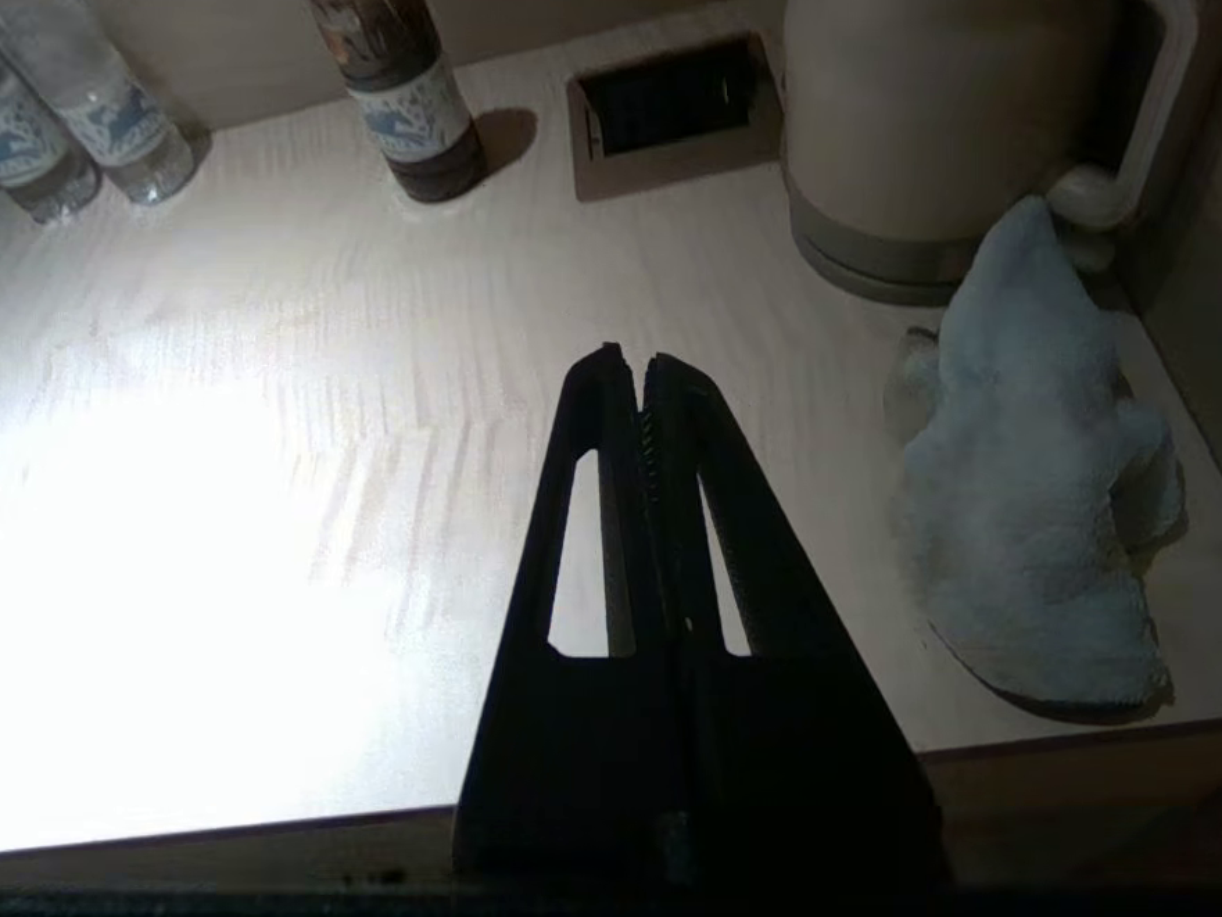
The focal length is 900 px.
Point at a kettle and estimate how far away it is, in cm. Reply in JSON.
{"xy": [956, 68], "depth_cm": 35.1}
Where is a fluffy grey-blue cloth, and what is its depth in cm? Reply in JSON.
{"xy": [1043, 475], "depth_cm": 33.0}
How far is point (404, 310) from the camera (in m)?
0.553
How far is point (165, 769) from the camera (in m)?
0.427
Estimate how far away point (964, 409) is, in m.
0.372
